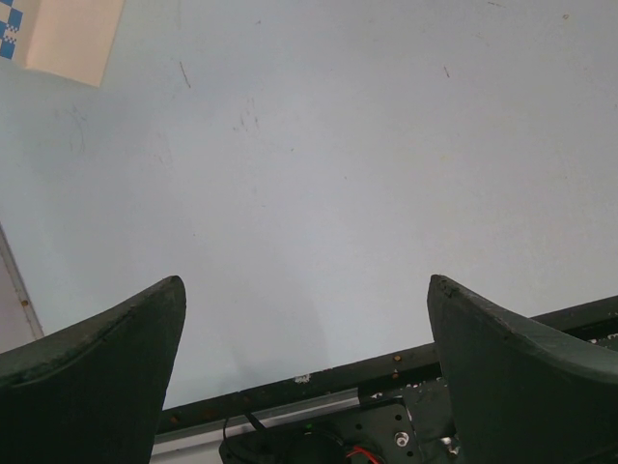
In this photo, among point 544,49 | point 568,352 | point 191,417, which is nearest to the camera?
point 568,352

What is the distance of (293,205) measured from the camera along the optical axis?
0.397 meters

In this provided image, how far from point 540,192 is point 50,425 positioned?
1.300ft

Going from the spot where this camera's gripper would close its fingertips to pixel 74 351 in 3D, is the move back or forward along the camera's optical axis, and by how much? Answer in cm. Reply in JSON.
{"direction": "back", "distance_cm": 6.8}

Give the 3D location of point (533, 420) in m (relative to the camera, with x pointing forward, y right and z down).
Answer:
(0.079, 0.043, 0.036)

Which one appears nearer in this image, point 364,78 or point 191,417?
point 364,78

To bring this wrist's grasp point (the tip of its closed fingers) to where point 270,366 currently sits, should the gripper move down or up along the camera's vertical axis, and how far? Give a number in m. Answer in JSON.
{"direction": "down", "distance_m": 0.119}

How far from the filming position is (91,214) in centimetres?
42.3

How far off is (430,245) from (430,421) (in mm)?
176

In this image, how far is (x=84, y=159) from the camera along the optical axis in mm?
416

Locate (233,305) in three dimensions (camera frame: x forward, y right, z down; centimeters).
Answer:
(41.9, -7.6, 7.4)

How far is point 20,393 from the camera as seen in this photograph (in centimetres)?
6.5

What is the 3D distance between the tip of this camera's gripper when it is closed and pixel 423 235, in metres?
0.261

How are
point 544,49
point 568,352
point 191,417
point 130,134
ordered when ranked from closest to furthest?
point 568,352, point 544,49, point 130,134, point 191,417

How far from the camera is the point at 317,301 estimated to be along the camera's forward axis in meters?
0.408

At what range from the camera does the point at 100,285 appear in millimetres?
432

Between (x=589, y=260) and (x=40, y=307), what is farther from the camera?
(x=40, y=307)

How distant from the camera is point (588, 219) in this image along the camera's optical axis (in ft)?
1.206

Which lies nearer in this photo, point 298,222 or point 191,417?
point 298,222

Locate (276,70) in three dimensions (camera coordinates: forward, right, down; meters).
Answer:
(0.382, -0.030, -0.149)

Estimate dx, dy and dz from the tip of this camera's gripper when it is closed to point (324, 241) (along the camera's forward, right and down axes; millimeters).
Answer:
(249, 16, -10)

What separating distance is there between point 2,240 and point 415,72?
0.466 metres

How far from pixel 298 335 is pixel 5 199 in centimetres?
33.8

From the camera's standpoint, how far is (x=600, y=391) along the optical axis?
61 mm

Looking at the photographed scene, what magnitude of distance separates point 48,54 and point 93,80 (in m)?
0.045

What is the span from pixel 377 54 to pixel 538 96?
0.476 ft

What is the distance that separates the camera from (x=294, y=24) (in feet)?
1.230
